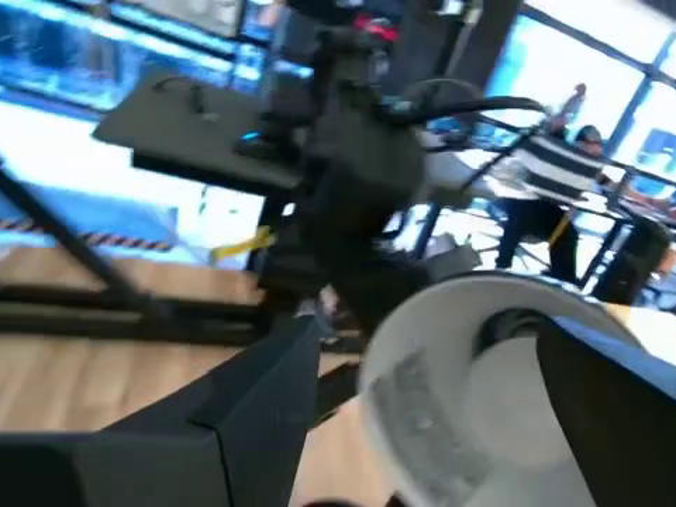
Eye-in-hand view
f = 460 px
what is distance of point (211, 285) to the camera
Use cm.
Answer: approx. 70.7 centimeters
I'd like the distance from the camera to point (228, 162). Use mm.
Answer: approx. 853 millimeters
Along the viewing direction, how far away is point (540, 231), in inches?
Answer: approx. 95.4 inches
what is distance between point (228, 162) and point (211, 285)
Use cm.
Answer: approx. 25.7 centimeters
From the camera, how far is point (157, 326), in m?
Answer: approx. 0.574 meters
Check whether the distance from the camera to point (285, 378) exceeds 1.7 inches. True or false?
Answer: true
